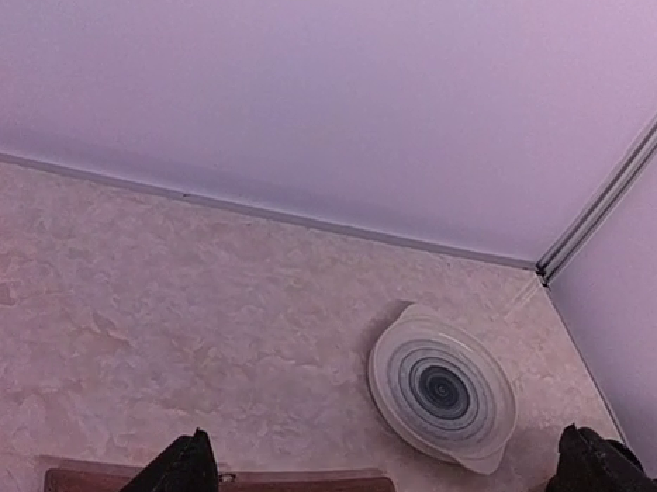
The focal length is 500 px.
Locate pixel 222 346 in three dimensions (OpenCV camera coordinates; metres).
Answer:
(-0.105, 0.099, 0.479)

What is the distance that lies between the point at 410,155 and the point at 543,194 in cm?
25.8

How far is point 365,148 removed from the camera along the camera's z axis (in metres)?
0.64

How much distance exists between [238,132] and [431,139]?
25.4 centimetres

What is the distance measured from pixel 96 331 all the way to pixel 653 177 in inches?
32.20

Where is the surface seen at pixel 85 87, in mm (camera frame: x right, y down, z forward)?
(-289, -179, 516)

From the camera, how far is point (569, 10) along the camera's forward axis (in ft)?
1.74

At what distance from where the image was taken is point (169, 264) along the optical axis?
52.5cm

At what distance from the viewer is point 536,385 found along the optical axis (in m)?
0.61

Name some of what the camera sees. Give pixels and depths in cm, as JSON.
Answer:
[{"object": "round grey-ringed plate", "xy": [445, 390], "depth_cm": 53.3}]

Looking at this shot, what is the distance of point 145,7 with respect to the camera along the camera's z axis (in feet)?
1.53

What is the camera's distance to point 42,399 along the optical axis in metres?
0.36

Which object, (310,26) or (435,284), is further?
(435,284)

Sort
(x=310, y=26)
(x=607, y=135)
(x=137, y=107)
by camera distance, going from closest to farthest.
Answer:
(x=310, y=26), (x=137, y=107), (x=607, y=135)

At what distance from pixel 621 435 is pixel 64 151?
86.6cm

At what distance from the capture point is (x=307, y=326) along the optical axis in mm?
542

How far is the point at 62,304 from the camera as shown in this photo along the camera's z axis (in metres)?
0.43

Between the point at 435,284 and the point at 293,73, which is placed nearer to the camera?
the point at 293,73
